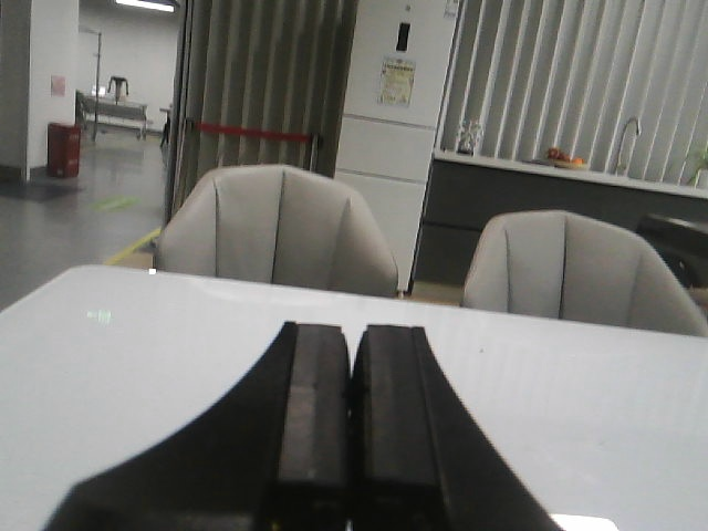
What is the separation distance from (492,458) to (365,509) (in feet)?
0.063

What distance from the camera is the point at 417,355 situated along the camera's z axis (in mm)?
104

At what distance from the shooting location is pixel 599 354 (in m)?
0.811

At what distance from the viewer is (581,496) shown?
0.466m

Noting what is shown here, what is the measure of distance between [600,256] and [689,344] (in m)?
0.259

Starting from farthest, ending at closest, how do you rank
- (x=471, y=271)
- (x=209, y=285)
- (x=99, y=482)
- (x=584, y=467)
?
1. (x=471, y=271)
2. (x=209, y=285)
3. (x=584, y=467)
4. (x=99, y=482)

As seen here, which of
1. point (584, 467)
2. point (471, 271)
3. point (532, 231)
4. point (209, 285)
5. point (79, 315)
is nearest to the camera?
point (584, 467)

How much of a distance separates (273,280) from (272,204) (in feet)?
0.547

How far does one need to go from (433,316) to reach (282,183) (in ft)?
1.640

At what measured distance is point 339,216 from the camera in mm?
1171

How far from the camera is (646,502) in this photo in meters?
0.467

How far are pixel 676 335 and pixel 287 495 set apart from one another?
3.499ft

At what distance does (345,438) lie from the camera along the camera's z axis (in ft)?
0.270

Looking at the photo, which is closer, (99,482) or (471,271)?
(99,482)

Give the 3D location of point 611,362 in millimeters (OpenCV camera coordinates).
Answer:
(366, 174, 782)

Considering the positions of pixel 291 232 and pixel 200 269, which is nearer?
pixel 200 269

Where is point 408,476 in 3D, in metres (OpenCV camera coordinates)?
(0.007, 0.031, 0.073)

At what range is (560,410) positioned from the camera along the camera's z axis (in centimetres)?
61.4

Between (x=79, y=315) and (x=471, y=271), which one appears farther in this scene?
(x=471, y=271)

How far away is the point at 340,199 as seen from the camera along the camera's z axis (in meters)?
1.185

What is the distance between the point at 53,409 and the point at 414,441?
1.646 ft

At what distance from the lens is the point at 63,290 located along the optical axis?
2.478 feet

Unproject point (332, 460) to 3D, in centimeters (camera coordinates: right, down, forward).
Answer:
(-0.3, 3.1, 7.7)
